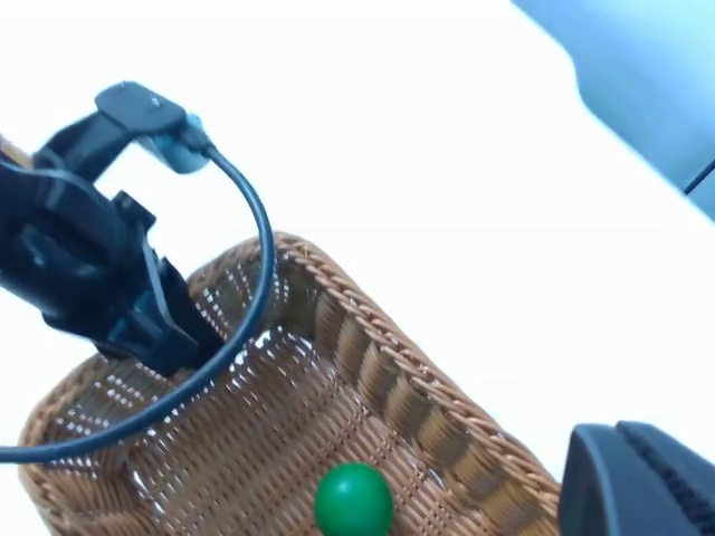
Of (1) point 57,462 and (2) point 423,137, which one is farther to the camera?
(2) point 423,137

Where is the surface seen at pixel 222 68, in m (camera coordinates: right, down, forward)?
(-0.112, -0.185, 0.578)

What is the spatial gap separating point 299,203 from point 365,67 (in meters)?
0.14

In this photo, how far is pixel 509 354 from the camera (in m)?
0.51

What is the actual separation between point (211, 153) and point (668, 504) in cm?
27.1

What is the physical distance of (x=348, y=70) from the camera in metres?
0.58

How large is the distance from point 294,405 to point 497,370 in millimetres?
157

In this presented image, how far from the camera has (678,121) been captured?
0.58m

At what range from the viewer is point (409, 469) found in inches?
16.86

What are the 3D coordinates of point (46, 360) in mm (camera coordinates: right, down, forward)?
(-220, 52, 489)

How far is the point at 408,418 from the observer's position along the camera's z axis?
16.17 inches

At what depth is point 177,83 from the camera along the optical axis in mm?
571

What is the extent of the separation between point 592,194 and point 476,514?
11.11 inches

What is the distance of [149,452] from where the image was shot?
16.67 inches

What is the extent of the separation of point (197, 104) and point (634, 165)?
364 millimetres

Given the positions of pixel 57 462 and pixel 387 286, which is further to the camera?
pixel 387 286

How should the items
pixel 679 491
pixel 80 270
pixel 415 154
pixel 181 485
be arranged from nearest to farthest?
pixel 679 491 < pixel 80 270 < pixel 181 485 < pixel 415 154

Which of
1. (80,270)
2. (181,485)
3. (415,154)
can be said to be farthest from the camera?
(415,154)

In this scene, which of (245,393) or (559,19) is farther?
(559,19)

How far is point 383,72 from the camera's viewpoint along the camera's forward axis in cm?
58.6

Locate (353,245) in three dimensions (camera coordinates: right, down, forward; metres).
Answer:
(-0.002, -0.033, 0.530)

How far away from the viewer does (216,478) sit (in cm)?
42.1

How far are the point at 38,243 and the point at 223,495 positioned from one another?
0.666ft
